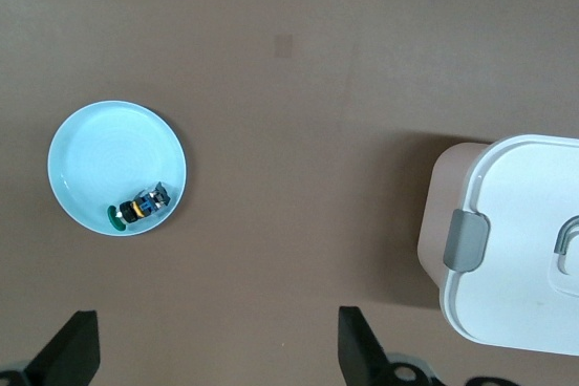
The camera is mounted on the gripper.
[request] From this photo, how wide is the light blue plate (millimetres)?
[reply] 186 mm
